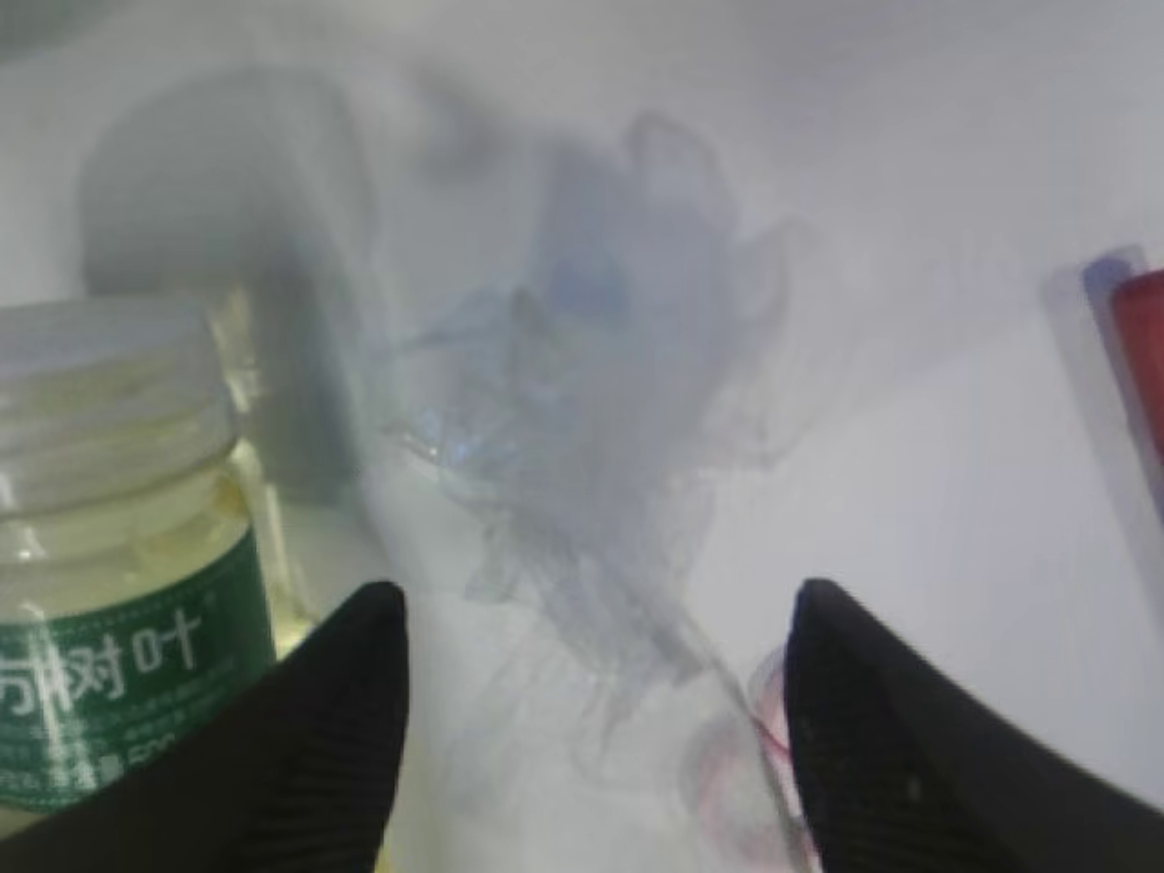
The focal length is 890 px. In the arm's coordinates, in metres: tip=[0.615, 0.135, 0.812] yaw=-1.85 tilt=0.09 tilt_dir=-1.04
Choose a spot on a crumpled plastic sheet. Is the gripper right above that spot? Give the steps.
Crumpled plastic sheet: pixel (582, 417)
Where the gripper would land: (583, 508)
Error right in the picture ~ 0.000 m
Error up in the picture ~ 0.018 m
Picture right, in the arm's axes = (cos(yaw), sin(yaw)) = (cos(-1.85), sin(-1.85)) = (-0.276, -0.961)
Picture up, in the arm's axes = (-sin(yaw), cos(yaw)) = (0.961, -0.276)
Move = error right * picture right + error up * picture up = 0.000 * (-0.276, -0.961) + 0.018 * (0.961, -0.276) = (0.017, -0.005) m
Target = tip + move = (0.615, 0.135) + (0.017, -0.005) = (0.632, 0.130) m
Distance to move = sqrt(0.017**2 + (-0.005)**2) = 0.018 m
Lined up (within 0.02 m)? 0.018 < 0.02, so yes
